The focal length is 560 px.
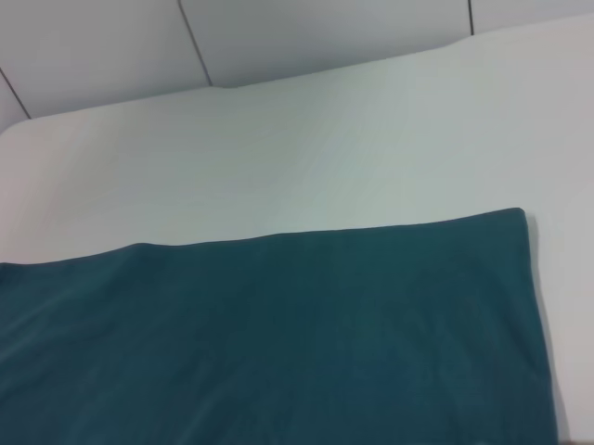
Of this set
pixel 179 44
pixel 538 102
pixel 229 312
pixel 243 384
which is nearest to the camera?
pixel 243 384

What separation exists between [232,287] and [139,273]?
10.9 centimetres

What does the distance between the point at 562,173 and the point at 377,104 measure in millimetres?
267

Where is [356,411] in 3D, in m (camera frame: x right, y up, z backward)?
(0.034, -0.117, -0.356)

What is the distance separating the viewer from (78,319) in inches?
20.02

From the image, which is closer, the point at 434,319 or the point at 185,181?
the point at 434,319

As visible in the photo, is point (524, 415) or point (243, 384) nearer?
point (524, 415)

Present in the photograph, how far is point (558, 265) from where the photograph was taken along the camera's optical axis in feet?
1.342

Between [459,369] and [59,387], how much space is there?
0.304m

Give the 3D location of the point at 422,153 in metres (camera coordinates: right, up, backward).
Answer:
(0.123, 0.074, -0.578)

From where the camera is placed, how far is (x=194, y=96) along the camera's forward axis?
35.15 inches

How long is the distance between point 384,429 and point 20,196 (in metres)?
0.620

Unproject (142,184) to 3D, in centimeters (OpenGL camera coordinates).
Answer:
(-19.7, 5.1, -69.5)

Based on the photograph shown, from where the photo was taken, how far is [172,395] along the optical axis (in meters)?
0.407

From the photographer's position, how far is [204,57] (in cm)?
87.9

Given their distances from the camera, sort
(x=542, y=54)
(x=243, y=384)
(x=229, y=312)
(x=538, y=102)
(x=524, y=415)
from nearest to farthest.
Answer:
(x=524, y=415), (x=243, y=384), (x=229, y=312), (x=538, y=102), (x=542, y=54)

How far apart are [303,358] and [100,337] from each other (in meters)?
0.189

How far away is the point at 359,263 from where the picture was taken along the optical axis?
1.533ft

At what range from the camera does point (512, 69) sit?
673 millimetres

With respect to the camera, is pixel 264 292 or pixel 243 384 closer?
pixel 243 384

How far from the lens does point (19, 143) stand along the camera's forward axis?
930mm

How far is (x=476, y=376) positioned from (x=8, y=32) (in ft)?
2.975

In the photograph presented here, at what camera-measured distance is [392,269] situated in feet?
1.482
